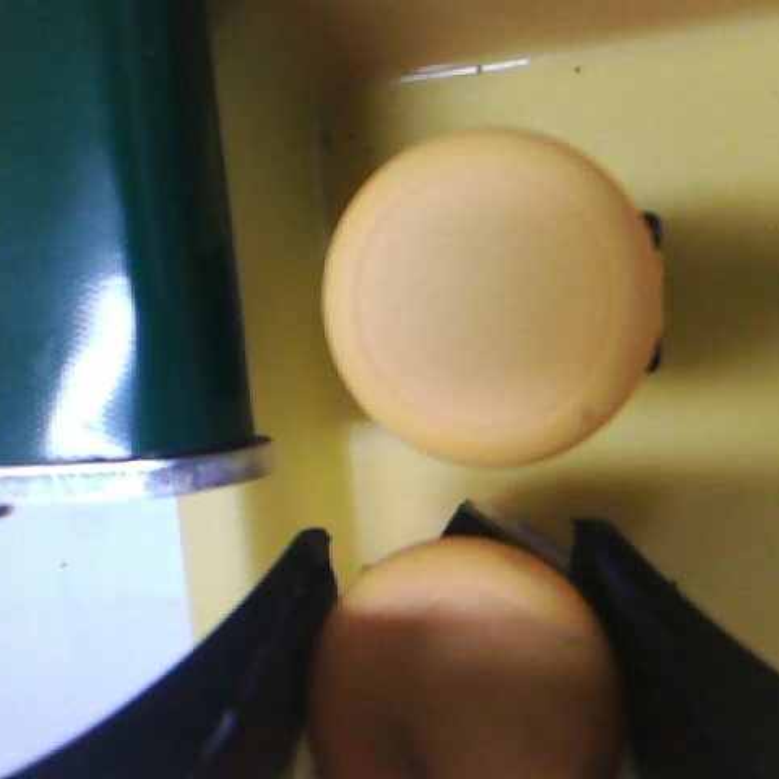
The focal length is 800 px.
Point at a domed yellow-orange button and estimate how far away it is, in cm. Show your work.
Position in the image: (494, 275)
Edge pixels: (323, 297), (661, 297)
Apparent size = 661 − 323 = 338 px
Physical size ≈ 3.8 cm
Distance from the camera = focal length × physical size / apparent size = 800 × 3.8 / 338 = 9.0 cm
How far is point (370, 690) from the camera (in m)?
0.090
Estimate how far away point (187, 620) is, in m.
0.190
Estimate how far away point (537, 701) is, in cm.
8.8
